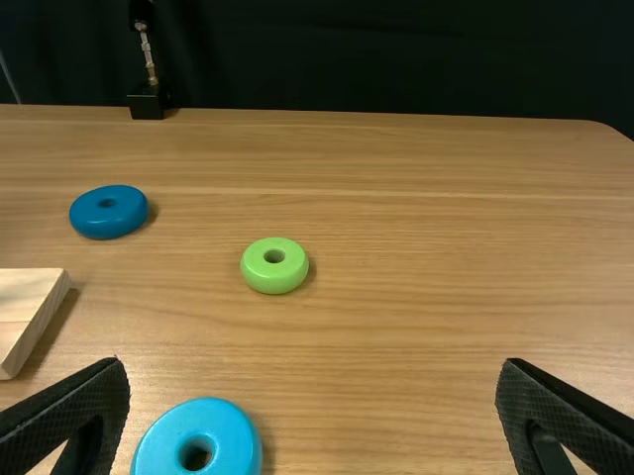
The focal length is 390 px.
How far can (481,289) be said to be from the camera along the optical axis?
30.7cm

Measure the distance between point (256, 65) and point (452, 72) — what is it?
0.34 metres

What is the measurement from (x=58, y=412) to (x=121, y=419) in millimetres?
25

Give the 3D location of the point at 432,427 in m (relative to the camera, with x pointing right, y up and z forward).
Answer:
(0.070, -0.109, 0.221)

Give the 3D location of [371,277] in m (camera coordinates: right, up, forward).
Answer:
(0.050, -0.031, 0.315)

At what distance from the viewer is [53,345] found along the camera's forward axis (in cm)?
25.6

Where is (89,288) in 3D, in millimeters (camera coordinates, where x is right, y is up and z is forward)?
(-172, -38, 297)

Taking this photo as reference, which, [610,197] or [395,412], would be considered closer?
[395,412]

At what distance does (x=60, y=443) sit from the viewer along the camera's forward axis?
72 millimetres

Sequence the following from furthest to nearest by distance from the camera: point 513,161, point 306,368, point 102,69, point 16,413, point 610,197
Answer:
point 102,69, point 513,161, point 610,197, point 306,368, point 16,413

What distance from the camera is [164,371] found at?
0.24 metres

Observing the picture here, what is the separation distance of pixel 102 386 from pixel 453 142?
51.8 cm

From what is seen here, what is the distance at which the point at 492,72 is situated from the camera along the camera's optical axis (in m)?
0.65

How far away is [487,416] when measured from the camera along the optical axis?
0.744ft

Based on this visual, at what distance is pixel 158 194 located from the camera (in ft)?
1.31

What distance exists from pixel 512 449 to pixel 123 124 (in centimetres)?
58.2

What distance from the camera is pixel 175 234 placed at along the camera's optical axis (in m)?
0.35

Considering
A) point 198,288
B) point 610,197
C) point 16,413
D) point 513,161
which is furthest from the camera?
point 513,161

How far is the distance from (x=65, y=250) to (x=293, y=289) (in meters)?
0.20

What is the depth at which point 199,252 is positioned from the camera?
0.33 m

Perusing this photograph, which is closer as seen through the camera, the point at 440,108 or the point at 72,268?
the point at 72,268

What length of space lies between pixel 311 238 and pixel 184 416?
18.9 centimetres

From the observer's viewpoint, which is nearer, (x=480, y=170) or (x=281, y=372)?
(x=281, y=372)
